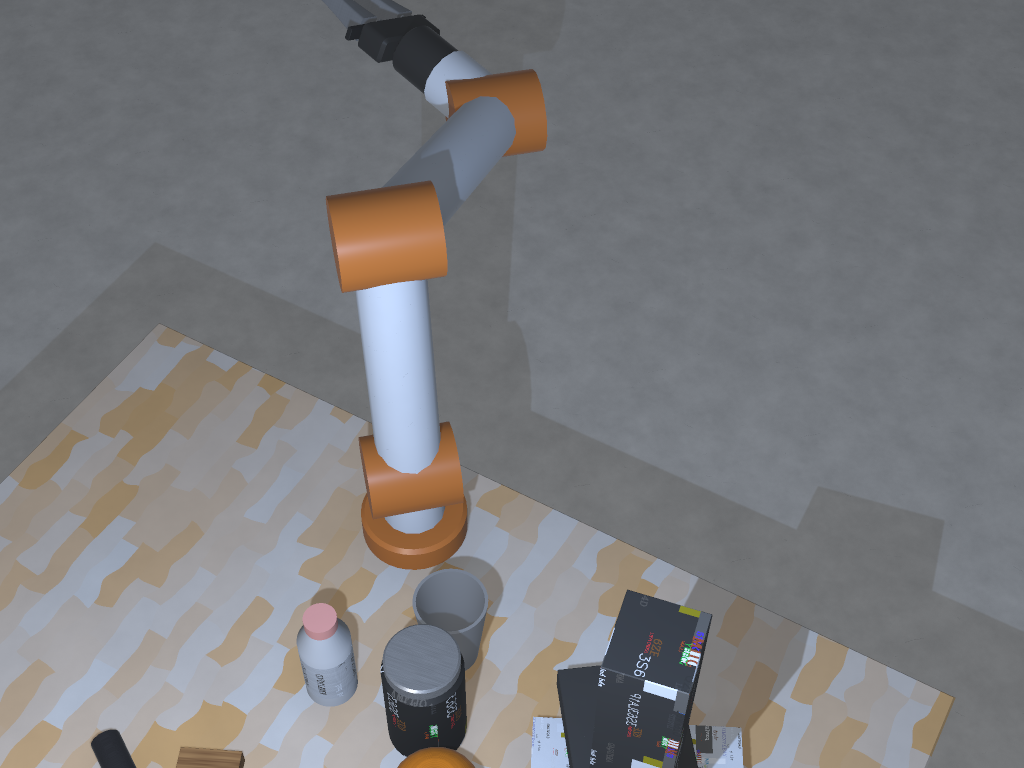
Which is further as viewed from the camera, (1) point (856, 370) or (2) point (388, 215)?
(1) point (856, 370)

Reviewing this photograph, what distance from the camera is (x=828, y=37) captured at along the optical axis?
3.01m

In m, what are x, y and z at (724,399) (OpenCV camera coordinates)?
(0.354, 0.026, 2.380)

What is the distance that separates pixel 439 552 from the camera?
1410 millimetres

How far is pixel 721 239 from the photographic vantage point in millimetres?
2622

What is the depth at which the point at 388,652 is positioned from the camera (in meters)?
1.22

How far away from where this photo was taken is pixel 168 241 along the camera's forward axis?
8.567 ft

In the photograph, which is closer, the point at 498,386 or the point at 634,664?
the point at 634,664

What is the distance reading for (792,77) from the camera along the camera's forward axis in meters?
2.93

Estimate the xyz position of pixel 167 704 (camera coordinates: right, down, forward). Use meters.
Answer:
(-0.321, 0.298, 1.330)

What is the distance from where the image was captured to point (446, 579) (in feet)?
4.34

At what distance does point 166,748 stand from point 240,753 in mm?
76

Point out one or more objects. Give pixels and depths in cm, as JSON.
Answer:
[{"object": "bottle", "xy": [326, 656], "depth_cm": 126.3}, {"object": "box", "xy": [648, 683], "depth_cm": 103.8}]

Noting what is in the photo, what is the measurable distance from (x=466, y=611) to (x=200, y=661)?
25.8 cm

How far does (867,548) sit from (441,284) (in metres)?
0.87

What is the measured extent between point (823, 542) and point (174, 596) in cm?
113.7

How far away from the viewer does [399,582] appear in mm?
1416

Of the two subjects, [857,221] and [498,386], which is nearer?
[498,386]
